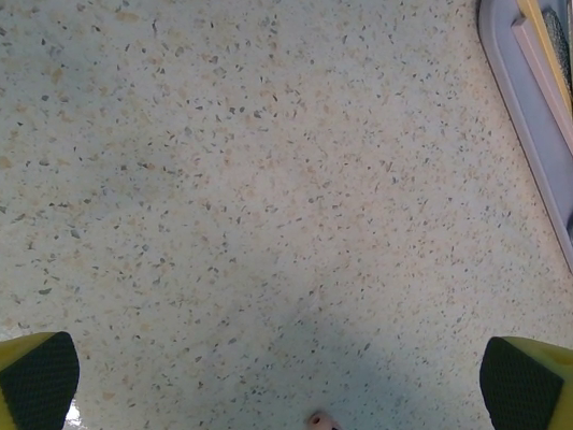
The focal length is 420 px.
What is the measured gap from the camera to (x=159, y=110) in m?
0.17

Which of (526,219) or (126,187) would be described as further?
(526,219)

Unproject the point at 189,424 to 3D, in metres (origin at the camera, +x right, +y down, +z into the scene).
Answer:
(-0.050, 0.107, 0.215)

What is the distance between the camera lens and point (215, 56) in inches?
6.73

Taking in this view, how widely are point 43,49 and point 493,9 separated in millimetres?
221

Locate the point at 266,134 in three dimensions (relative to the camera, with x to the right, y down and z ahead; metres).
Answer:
(-0.010, -0.037, 0.192)

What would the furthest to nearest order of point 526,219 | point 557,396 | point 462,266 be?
point 526,219 > point 462,266 > point 557,396

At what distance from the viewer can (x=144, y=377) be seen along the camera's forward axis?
0.20 m

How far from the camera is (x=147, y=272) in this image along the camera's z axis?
0.597ft

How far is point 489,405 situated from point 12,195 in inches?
6.41

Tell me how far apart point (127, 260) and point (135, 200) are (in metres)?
0.03

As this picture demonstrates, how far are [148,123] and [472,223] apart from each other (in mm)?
220

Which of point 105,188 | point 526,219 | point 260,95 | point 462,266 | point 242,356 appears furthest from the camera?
point 526,219

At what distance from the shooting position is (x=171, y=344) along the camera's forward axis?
0.20 meters

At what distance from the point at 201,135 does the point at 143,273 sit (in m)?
0.07

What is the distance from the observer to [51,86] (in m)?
0.14

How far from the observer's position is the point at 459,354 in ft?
1.05

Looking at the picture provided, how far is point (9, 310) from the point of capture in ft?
0.52

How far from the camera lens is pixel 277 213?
0.21 meters

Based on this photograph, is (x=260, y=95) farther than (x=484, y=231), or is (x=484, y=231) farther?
(x=484, y=231)

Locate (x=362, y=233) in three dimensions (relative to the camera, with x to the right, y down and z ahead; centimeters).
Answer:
(4.3, 1.0, 23.8)

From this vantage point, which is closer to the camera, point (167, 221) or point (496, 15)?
point (167, 221)

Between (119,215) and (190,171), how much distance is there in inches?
1.36
